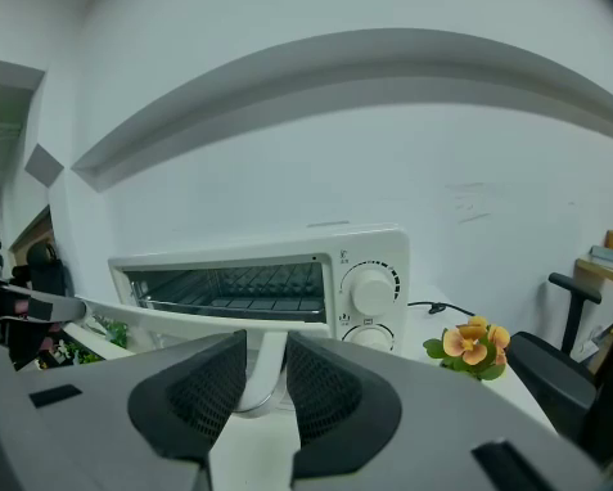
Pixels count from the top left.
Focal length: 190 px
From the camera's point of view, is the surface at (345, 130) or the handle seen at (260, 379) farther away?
The surface at (345, 130), by depth.

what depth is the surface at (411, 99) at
0.489 m, roughly.

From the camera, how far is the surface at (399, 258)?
Around 0.167 m.

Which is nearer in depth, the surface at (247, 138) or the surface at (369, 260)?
The nearer one is the surface at (369, 260).

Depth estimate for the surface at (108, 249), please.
I'd estimate 0.725 m.

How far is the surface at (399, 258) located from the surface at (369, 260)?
They're about 0.026 m apart.

